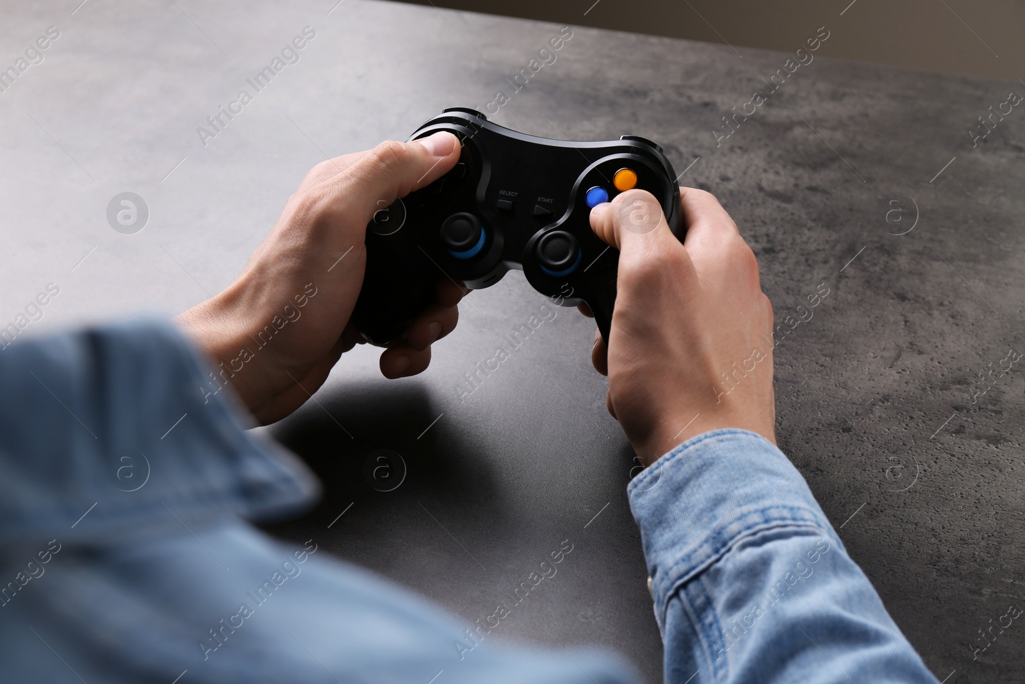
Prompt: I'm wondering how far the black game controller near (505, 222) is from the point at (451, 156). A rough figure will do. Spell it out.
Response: four centimetres

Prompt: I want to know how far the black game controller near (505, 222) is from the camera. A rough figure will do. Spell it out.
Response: forty-five centimetres

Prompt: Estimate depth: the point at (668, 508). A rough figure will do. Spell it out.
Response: thirty-three centimetres

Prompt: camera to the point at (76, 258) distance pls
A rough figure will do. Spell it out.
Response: fifty-three centimetres

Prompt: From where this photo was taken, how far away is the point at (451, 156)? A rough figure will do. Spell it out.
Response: forty-five centimetres

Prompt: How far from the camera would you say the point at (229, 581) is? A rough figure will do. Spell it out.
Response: nineteen centimetres

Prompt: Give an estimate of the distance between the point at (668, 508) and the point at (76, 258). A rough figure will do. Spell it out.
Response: thirty-seven centimetres

